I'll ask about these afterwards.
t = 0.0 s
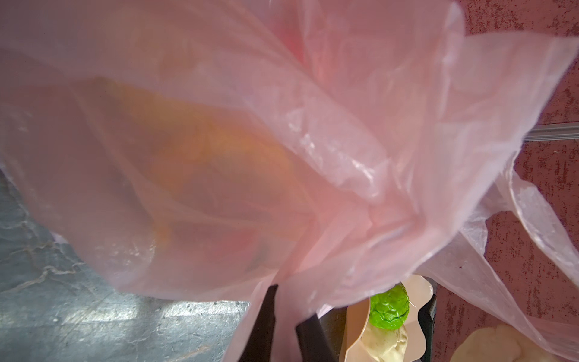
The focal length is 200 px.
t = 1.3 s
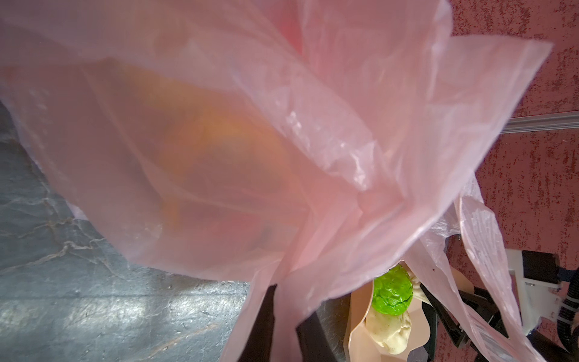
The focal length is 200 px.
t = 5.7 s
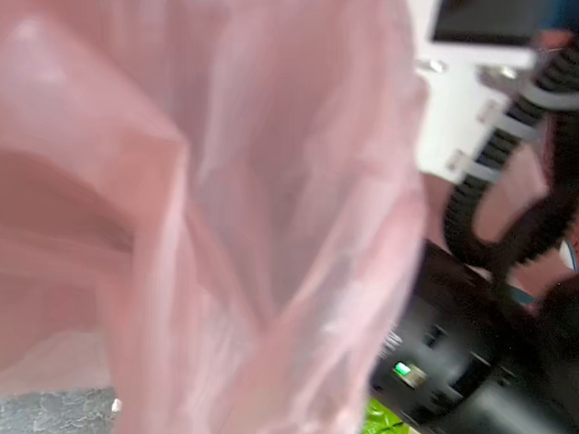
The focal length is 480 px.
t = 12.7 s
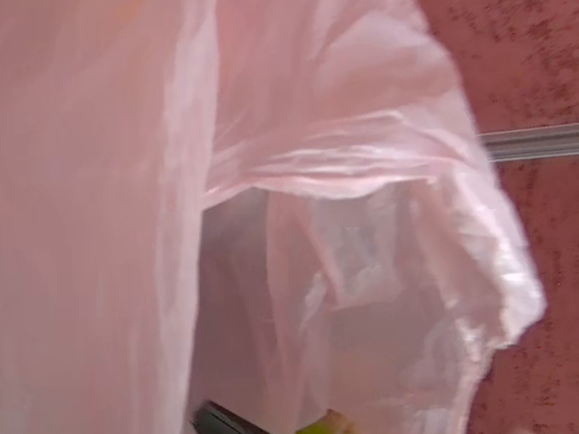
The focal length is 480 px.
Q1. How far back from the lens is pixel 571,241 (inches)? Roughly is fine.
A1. Approximately 34 inches.

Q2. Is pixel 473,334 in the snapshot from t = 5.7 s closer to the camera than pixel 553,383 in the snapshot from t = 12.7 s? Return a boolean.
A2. True

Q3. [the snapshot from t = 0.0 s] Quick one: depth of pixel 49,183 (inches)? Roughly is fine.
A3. Approximately 5 inches.

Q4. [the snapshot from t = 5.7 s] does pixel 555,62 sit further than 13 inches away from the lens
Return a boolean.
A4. False

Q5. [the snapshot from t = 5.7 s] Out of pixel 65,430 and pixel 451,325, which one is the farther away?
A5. Pixel 65,430.

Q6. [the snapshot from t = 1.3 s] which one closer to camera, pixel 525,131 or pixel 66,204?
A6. Pixel 66,204.

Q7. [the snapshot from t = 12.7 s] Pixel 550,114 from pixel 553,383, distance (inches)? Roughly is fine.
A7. Approximately 14 inches.

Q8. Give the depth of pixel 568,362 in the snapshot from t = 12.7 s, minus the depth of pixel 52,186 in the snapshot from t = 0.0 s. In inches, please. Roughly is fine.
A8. 27 inches.

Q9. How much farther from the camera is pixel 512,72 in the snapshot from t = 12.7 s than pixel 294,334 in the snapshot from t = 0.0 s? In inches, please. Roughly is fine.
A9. 28 inches.

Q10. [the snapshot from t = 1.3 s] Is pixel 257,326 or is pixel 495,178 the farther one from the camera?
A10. Pixel 495,178.

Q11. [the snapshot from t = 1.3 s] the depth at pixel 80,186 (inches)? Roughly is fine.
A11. Approximately 5 inches.

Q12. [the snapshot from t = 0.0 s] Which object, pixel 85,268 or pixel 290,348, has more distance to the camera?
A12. Pixel 85,268.

